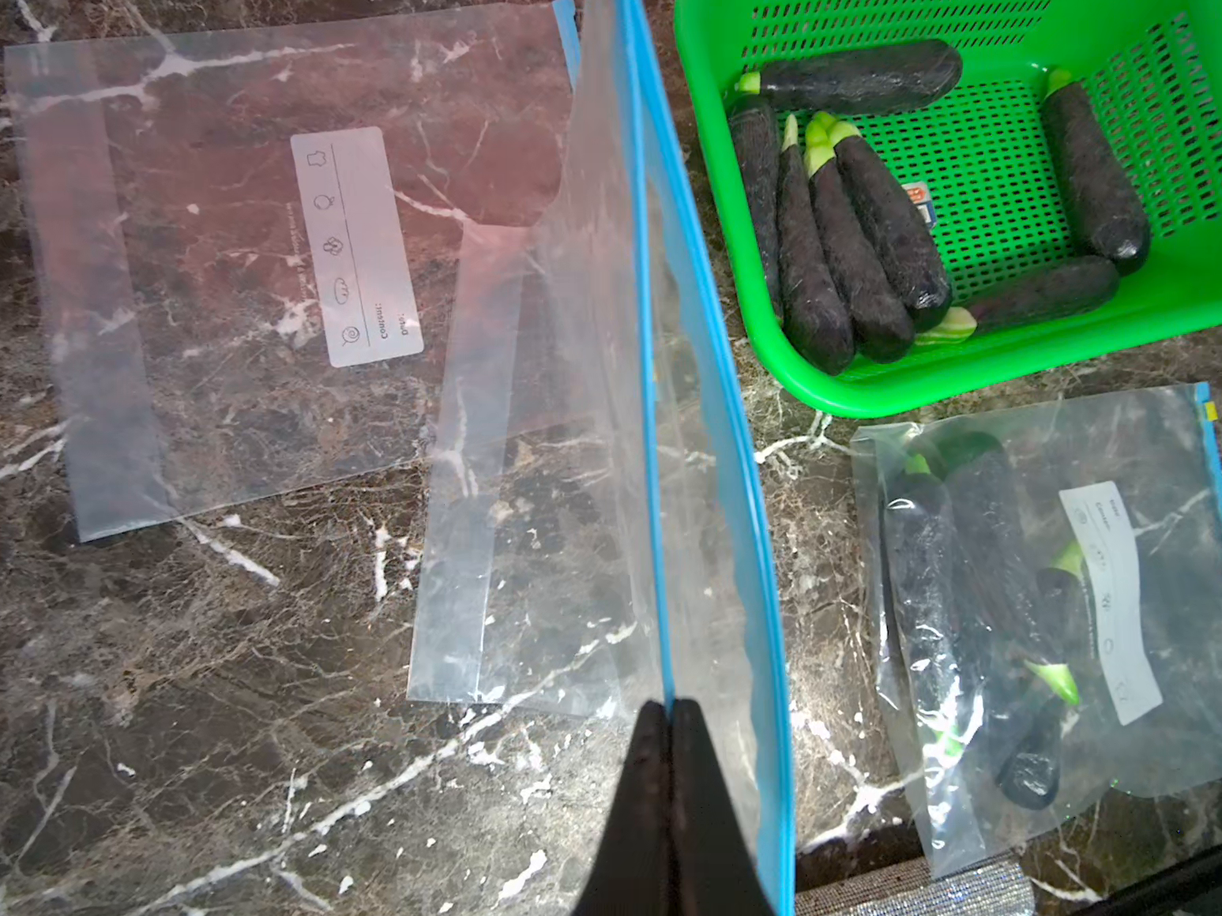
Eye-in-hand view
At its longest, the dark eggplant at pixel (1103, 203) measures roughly 5.8in.
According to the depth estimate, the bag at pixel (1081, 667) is 13.7in from the camera.
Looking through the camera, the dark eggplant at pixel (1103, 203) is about 15.4in away.
